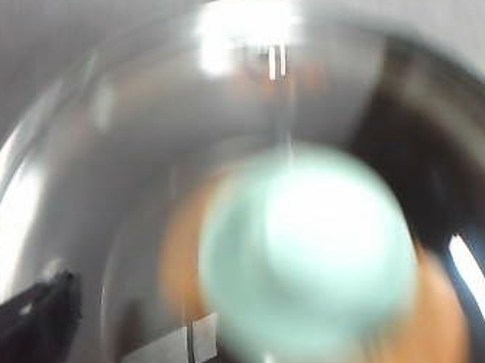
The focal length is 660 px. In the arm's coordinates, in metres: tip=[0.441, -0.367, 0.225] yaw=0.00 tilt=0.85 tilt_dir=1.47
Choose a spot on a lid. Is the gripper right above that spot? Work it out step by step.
Lid: pixel (113, 167)
Going straight down, the gripper lands at: (329, 290)
Gap right in the picture ≈ -0.054 m
Gap up in the picture ≈ 0.044 m
Picture right, in the arm's axes = (cos(yaw), sin(yaw)) = (cos(0.00), sin(0.00)) = (1.000, 0.000)
Picture up, in the arm's axes = (-sin(yaw), cos(yaw)) = (0.000, 1.000)
Move = gap right × picture right + gap up × picture up = -0.054 × (1.000, 0.000) + 0.044 × (0.000, 1.000) = (-0.054, 0.044) m
New position = tip + move = (0.441, -0.367) + (-0.054, 0.044) = (0.387, -0.323) m
Length of the move = √((-0.054)² + 0.044²) = 0.070 m
Lined up (within 0.02 m)? 0.070 ≥ 0.02, so no
